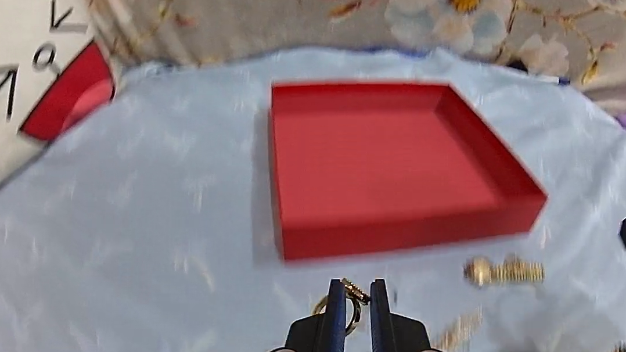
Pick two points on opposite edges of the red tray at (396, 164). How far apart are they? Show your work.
Real size ≈ 25.5 cm
Opposite edges: (273, 173), (510, 151)
Apparent size = √((510 - 273)² + (173 - 151)²) = 238 px
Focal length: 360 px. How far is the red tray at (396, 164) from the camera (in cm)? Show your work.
Distance = focal length × real size / apparent size = 360 × 25.5 / 238 = 38.6 cm
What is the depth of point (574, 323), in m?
0.253
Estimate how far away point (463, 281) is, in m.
0.284
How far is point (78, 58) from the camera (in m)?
0.364
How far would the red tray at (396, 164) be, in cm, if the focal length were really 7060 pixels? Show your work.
Distance = focal length × real size / apparent size = 7060 × 25.5 / 238 = 756.4 cm
